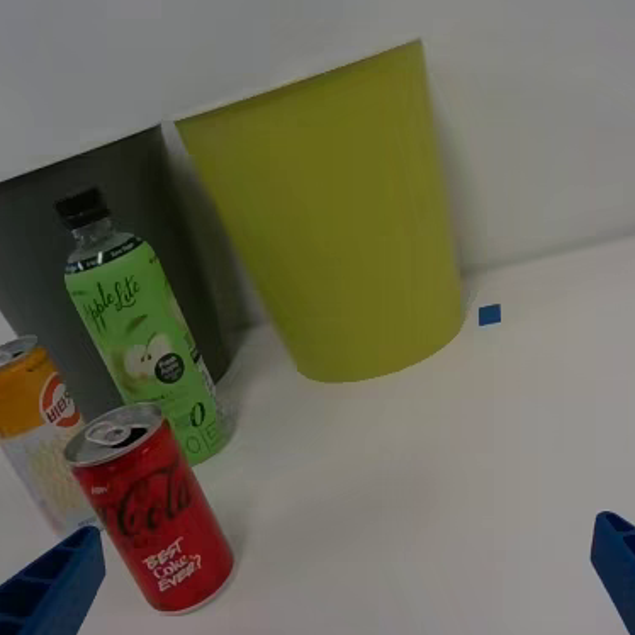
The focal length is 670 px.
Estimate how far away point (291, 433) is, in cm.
49.2
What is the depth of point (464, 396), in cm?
46.5
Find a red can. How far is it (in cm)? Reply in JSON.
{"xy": [134, 471], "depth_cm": 31.6}
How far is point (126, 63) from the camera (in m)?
0.60
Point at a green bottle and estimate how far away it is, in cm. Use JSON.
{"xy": [123, 297], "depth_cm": 43.6}
